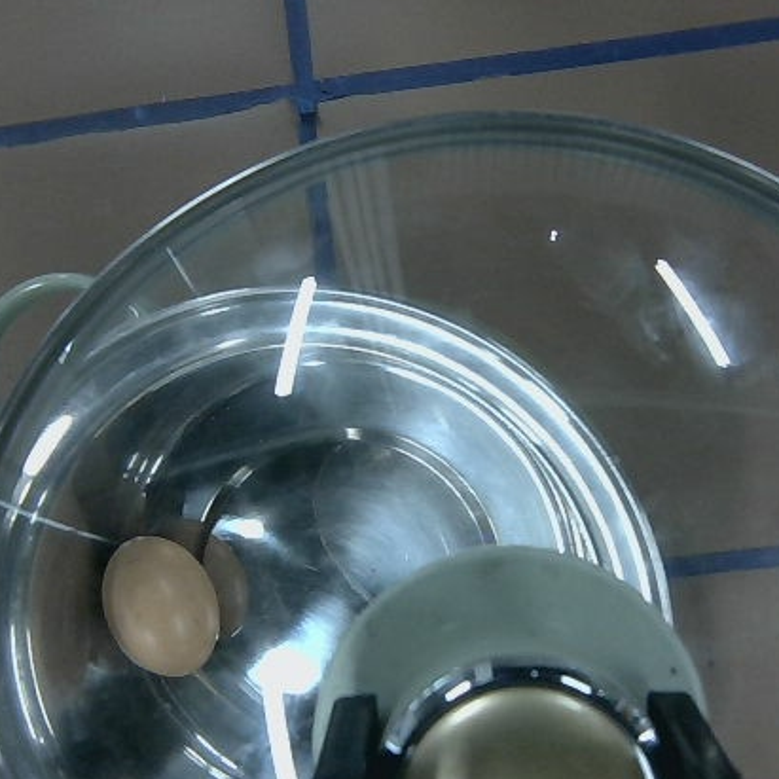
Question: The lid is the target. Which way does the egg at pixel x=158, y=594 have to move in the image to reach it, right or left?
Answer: right

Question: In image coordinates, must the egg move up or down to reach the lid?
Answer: up

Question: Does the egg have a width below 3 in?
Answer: Yes

